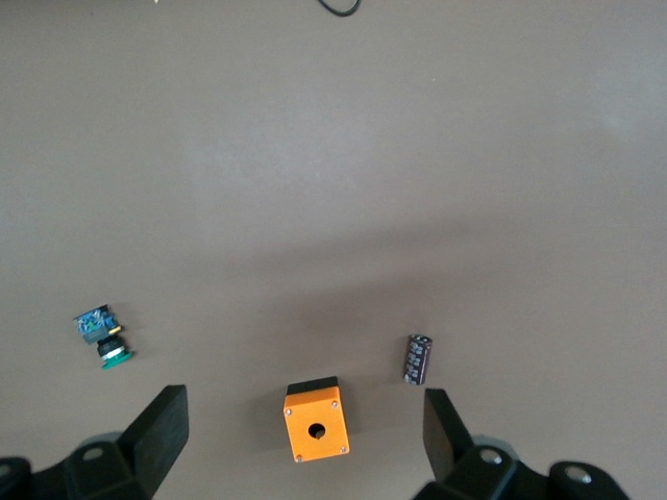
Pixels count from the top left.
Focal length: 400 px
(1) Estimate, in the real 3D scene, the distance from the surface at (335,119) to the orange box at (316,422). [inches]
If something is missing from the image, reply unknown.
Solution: 15.1 in
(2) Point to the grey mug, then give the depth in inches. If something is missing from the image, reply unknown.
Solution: unknown
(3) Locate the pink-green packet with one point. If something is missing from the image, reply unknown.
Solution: unknown
